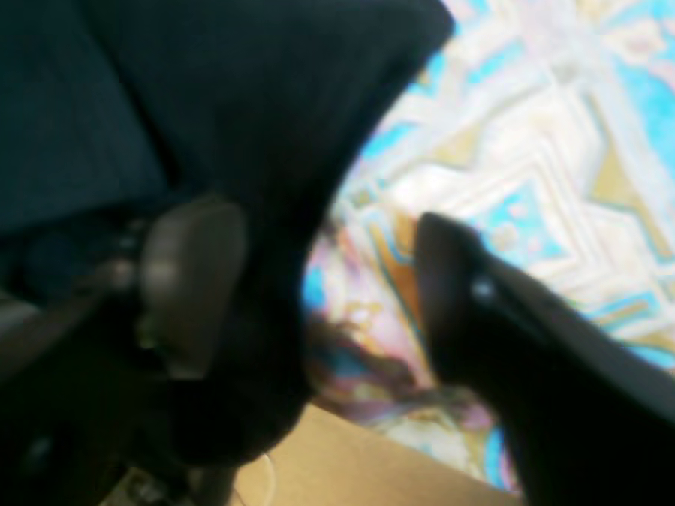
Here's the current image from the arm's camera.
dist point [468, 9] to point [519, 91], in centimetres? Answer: ~3.2 centimetres.
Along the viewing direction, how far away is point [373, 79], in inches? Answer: ~5.0 inches.
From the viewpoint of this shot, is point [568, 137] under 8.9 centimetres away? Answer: No.
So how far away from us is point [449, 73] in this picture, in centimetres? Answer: ~14.3 centimetres.
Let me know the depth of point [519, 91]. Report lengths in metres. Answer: ~0.138 metres.
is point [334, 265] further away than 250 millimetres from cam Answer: No.
